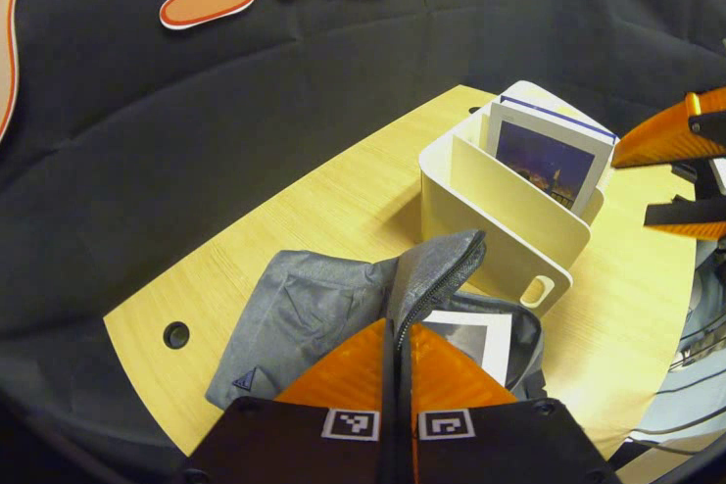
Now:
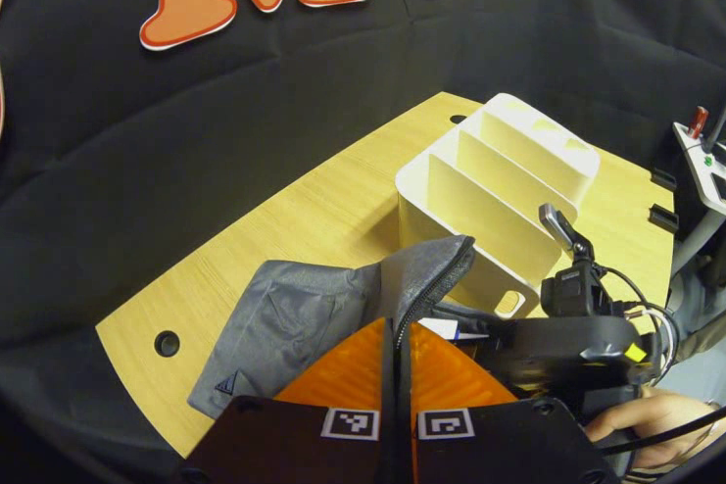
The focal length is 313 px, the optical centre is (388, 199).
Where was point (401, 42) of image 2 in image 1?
[419, 32]
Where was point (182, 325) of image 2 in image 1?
[193, 317]
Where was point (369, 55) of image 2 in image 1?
[388, 43]
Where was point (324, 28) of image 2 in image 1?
[343, 14]
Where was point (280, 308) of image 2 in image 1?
[298, 302]
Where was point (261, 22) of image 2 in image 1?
[280, 5]
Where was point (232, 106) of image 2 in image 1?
[251, 89]
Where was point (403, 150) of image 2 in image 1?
[422, 140]
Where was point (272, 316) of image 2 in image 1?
[290, 311]
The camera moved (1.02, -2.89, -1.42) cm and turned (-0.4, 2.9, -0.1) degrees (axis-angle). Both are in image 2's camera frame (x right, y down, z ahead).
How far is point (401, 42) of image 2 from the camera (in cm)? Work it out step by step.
In image 1: (419, 32)
Lens distortion: too large to triangulate
Depth by eye ~ 61.2 cm
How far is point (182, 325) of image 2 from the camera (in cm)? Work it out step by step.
In image 1: (193, 317)
Lens distortion: too large to triangulate
Depth by eye ~ 39.8 cm
